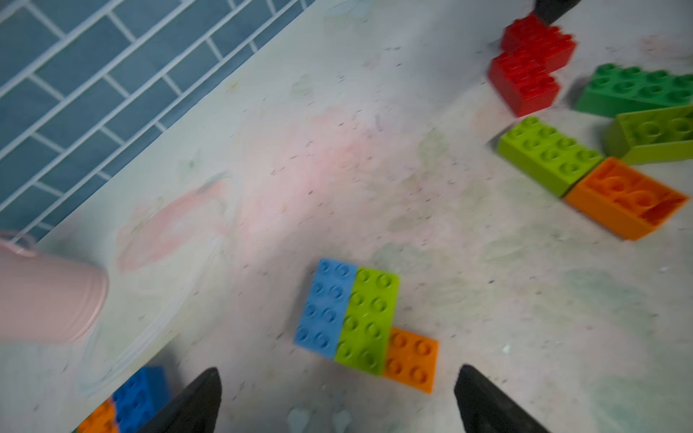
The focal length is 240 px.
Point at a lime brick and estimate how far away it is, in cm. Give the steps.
Pixel: (364, 339)
Edges: (345, 314), (391, 326)
Size in pixels = √((391 - 345)² + (326 - 314)²) = 48 px
True size ≈ 3.1 cm
Depth = focal length × true size / size in pixels = 240 × 3.1 / 48 = 15.5 cm
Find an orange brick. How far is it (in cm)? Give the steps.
Pixel: (412, 350)
Edges: (386, 355), (435, 365)
Size in pixels = √((435 - 386)² + (365 - 355)²) = 50 px
True size ≈ 3.1 cm
Depth = focal length × true size / size in pixels = 240 × 3.1 / 50 = 14.9 cm
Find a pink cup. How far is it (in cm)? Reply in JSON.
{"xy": [54, 291], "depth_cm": 25.2}
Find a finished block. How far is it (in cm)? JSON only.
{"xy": [542, 152], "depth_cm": 19.4}
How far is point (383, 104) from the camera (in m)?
0.285
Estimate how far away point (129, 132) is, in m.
0.409
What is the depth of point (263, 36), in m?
0.444
